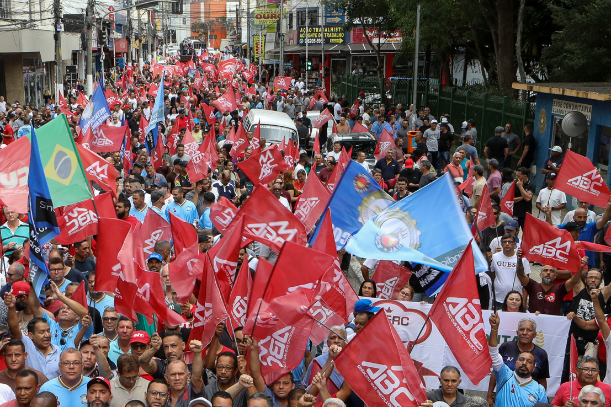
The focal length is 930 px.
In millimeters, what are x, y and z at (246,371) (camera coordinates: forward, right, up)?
(7822, -501, -1437)

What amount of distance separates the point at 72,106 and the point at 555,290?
29126mm

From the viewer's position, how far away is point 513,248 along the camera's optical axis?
421 inches

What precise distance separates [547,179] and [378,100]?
28.7m

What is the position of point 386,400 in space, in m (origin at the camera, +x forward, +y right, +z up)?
(6.62, 0.58, -1.41)

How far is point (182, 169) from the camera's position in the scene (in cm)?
1747

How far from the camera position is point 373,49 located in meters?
56.9

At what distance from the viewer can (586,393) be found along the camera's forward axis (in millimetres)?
6388

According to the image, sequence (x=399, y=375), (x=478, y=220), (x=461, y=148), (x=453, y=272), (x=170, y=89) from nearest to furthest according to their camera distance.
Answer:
1. (x=399, y=375)
2. (x=453, y=272)
3. (x=478, y=220)
4. (x=461, y=148)
5. (x=170, y=89)

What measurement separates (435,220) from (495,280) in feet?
5.23

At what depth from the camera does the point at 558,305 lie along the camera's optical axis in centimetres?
989

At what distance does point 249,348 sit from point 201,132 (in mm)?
16714

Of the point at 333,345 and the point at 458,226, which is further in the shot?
the point at 458,226

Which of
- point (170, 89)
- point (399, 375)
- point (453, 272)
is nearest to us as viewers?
point (399, 375)

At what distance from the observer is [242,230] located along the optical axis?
990 cm

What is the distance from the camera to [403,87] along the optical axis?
42.4 metres

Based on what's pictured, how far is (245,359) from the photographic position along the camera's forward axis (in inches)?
312

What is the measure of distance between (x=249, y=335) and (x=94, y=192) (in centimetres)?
522

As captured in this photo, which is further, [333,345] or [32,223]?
[32,223]

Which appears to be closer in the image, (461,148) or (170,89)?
(461,148)

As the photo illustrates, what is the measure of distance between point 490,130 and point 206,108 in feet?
34.6

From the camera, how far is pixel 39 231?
10778mm

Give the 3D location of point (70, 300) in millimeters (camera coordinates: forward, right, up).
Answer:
(8981, -2329, -962)
